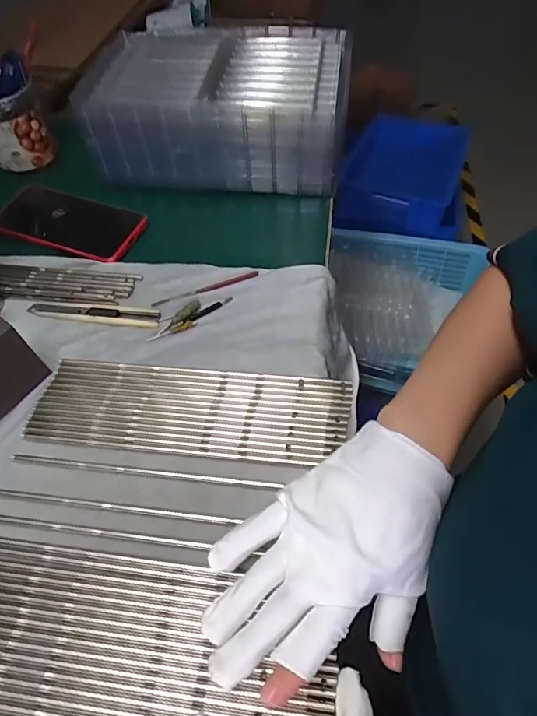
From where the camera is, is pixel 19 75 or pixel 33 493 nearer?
pixel 33 493

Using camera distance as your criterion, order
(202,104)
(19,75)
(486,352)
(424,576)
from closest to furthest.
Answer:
1. (424,576)
2. (486,352)
3. (202,104)
4. (19,75)

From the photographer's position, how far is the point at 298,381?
1.224ft

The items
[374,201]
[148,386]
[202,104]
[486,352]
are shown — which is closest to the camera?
[486,352]

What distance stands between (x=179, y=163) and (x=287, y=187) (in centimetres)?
12.0

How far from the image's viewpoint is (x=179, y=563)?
0.301m

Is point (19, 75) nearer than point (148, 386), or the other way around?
point (148, 386)

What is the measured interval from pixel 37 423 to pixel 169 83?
1.181 feet

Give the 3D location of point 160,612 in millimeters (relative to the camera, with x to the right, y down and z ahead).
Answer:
(-68, 161, 285)

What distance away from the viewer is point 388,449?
27.4 centimetres

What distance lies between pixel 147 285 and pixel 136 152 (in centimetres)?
15.4

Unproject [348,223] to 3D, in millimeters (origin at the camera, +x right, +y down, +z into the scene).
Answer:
(220, -370, 1240)

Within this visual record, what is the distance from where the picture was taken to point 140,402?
1.215 ft

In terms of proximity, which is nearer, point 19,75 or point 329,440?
point 329,440

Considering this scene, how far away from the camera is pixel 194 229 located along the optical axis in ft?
1.823

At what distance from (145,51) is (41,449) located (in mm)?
442

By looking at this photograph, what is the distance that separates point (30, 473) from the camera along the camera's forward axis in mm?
341

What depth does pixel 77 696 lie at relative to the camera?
0.262 meters

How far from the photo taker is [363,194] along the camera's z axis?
117.3 centimetres

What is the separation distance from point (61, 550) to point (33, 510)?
39 mm

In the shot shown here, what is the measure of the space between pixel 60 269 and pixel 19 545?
0.263 metres

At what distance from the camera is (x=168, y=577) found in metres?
0.296

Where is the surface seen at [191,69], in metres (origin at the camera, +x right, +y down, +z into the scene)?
(-0.081, -0.303, 0.473)
